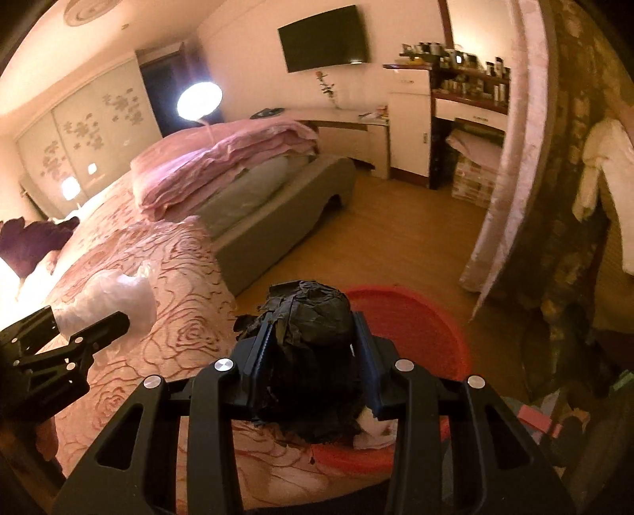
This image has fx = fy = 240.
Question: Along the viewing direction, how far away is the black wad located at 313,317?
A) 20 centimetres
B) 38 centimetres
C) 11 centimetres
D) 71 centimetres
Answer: C)

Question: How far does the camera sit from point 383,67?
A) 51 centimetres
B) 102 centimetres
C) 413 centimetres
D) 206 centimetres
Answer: B)

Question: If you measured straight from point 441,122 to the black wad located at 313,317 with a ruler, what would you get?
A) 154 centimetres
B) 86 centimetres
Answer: A)

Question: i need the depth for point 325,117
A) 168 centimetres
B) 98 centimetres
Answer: A)

